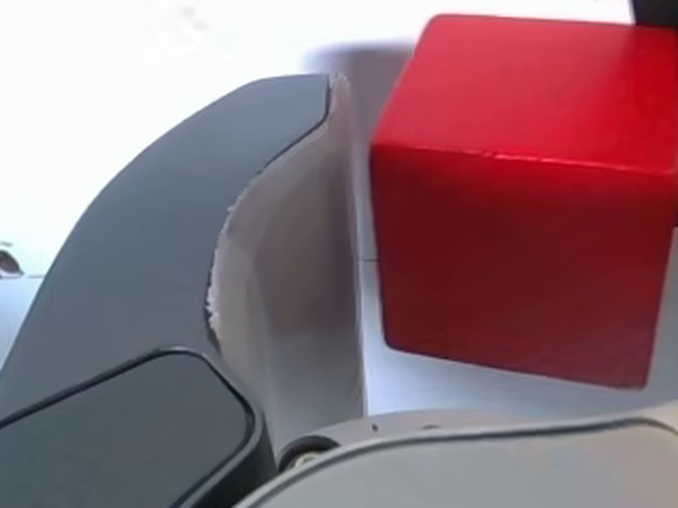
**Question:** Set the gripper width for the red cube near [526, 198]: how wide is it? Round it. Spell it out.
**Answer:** four centimetres

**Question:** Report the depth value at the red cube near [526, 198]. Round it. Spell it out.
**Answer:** eleven centimetres

